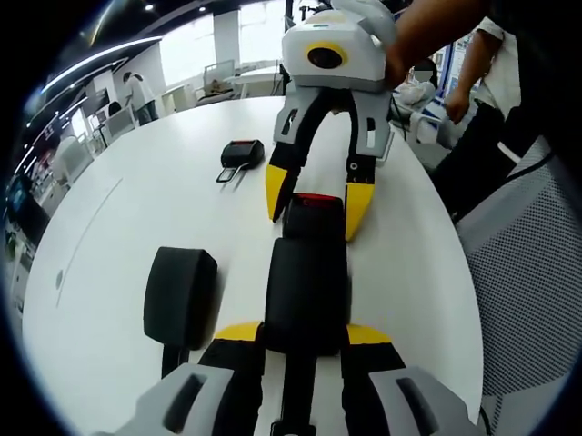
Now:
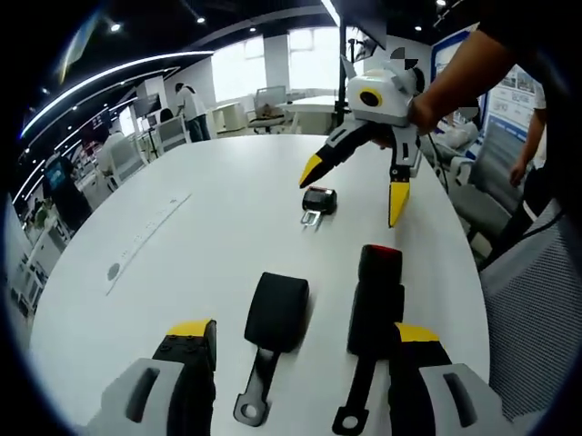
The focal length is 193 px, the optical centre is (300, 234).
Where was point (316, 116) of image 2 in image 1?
[264, 87]
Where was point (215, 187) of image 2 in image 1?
[143, 165]
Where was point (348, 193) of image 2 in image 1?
hidden
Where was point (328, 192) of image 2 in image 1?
[251, 143]
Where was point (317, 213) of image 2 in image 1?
[237, 168]
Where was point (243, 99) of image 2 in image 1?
[192, 80]
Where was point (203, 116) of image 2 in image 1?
[152, 103]
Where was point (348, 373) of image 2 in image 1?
[278, 374]
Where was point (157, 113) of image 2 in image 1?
[106, 107]
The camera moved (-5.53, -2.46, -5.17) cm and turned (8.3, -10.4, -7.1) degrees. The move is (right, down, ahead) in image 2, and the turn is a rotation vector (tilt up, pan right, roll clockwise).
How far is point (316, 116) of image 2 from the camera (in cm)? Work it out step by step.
In image 1: (264, 87)
Lens distortion: too large to triangulate
Estimated depth ≈ 198.2 cm
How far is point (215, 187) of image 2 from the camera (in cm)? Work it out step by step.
In image 1: (143, 165)
Lens distortion: too large to triangulate
Estimated depth ≈ 41.0 cm
